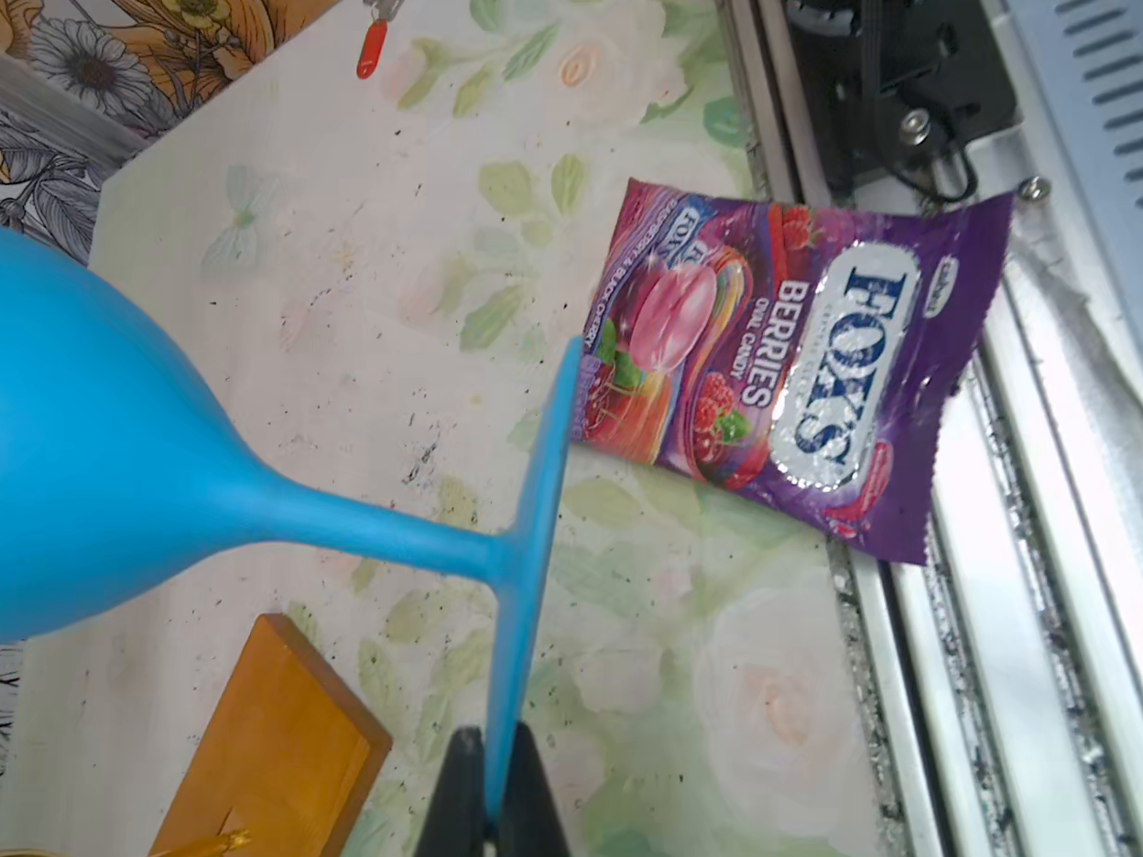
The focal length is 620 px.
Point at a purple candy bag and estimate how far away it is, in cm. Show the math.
Position in the image: (780, 336)
Opposite edges: (601, 284), (956, 380)
Span in the image = √((956 - 601)² + (380 - 284)²) = 368 px
Real span ≈ 15.3 cm
Distance from the camera = focal length · real span / span in the image = 620 · 15.3 / 368 = 25.8 cm
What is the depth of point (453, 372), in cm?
38.9
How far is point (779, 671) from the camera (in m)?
0.26
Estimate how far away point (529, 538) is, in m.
0.09
